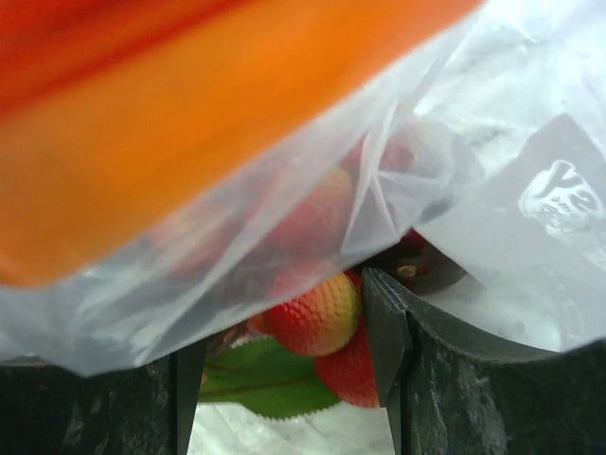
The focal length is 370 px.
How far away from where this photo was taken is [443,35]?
0.201 m

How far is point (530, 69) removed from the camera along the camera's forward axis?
17.7 centimetres

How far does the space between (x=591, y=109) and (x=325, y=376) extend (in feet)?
0.534

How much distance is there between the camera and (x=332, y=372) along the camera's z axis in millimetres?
153

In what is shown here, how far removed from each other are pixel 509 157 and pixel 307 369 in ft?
0.445

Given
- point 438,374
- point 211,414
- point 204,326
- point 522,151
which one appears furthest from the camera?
point 211,414

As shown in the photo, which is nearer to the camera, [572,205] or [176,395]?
[176,395]

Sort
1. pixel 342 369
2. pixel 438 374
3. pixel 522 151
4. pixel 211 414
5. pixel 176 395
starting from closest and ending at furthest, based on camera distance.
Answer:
pixel 438 374
pixel 176 395
pixel 342 369
pixel 522 151
pixel 211 414

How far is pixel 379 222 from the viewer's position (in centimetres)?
15.7

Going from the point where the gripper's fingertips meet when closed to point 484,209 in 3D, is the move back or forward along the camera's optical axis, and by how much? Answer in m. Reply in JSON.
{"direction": "forward", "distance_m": 0.025}

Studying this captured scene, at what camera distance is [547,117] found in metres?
0.168

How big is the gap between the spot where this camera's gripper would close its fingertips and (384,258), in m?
0.044

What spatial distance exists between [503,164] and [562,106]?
35 mm

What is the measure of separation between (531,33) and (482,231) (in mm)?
102

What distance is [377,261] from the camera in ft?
0.534

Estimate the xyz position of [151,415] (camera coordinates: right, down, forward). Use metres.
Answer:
(-0.035, 0.043, 0.084)

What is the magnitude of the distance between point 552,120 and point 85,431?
0.657ft

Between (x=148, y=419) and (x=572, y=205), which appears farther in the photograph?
(x=572, y=205)

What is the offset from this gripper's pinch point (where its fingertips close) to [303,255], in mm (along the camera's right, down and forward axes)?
(6, -8, 2)

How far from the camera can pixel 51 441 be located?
56 millimetres

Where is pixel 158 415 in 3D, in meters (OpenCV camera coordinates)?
(-0.035, 0.044, 0.088)

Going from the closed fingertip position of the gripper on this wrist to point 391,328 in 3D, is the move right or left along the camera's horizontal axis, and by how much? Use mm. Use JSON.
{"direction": "right", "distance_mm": 31}

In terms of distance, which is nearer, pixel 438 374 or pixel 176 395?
pixel 438 374

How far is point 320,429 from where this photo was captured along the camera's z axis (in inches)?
7.49

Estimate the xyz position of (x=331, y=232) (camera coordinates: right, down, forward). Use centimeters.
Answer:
(1.1, 0.1, 15.4)

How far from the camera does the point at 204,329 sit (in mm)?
128

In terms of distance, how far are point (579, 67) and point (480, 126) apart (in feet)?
0.152
